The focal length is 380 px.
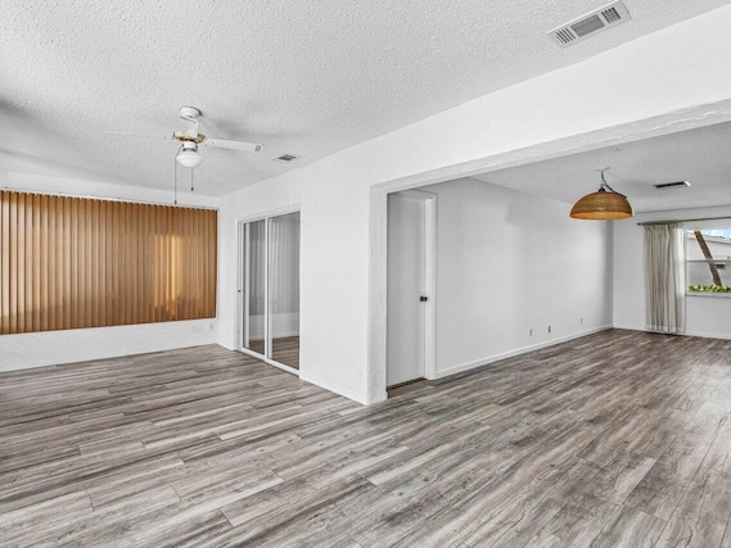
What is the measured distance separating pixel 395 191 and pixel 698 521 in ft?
10.8

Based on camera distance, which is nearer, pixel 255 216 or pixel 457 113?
pixel 457 113

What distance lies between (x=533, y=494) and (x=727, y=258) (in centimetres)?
859

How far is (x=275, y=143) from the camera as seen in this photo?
3844mm

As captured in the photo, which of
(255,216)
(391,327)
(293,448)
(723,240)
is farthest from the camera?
(723,240)

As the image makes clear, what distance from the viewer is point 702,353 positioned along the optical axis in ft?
21.3

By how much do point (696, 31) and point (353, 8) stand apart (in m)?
1.72

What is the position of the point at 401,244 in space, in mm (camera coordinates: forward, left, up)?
(4542, -416, 349)

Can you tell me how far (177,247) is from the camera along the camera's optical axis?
6.14m

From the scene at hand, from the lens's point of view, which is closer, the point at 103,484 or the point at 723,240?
the point at 103,484

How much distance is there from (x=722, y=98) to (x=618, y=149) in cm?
246

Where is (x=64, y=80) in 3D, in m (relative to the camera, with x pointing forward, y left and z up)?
(2.52, 2.05, 1.32)

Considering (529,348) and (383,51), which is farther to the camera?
(529,348)

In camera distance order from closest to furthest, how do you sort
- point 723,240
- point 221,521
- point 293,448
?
point 221,521
point 293,448
point 723,240

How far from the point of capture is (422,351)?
4769mm

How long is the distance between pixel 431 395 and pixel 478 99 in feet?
9.53

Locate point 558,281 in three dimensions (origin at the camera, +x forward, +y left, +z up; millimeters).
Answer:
(7114, -3490, -142)

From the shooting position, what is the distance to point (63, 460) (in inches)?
105

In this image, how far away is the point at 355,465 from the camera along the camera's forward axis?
8.79 feet

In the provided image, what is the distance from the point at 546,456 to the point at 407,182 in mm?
2493

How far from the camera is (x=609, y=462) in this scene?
9.23 feet

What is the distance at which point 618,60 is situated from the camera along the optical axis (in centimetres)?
224

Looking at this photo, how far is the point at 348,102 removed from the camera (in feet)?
9.67
